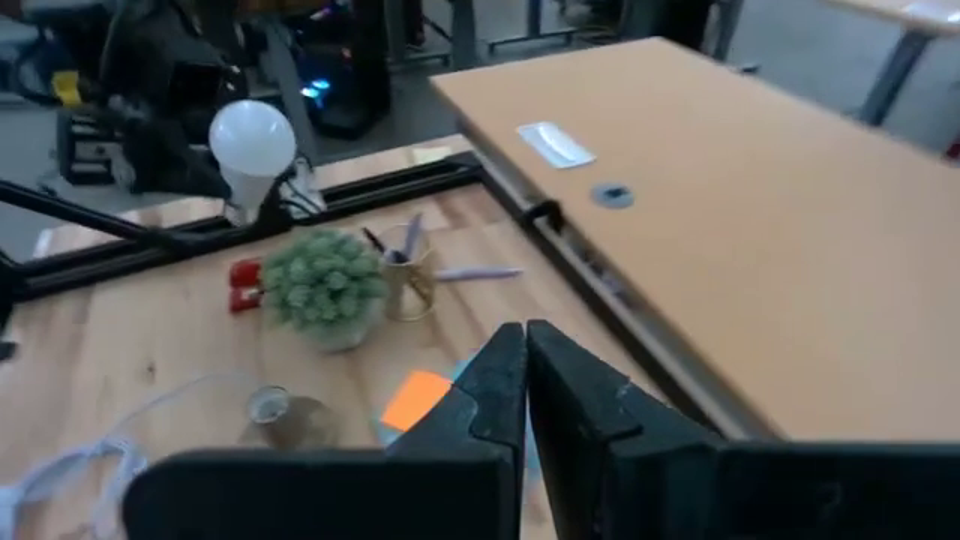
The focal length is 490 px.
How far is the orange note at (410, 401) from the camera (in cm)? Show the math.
Physical size ~ 7.8 cm
Opposite edges: (387, 425), (437, 375)
Size in the image = sqrt((437 - 387)**2 + (425 - 375)**2) = 71 px
Depth = focal length * physical size / size in the image = 490 * 7.8 / 71 = 53.8 cm
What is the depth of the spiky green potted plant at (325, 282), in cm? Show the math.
Physical size ~ 12.8 cm
Opposite edges: (296, 329), (355, 237)
Size in the image = sqrt((355 - 296)**2 + (329 - 237)**2) = 109 px
Depth = focal length * physical size / size in the image = 490 * 12.8 / 109 = 57.5 cm
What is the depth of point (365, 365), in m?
0.596
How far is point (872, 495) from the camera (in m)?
0.035
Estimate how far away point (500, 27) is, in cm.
316.5
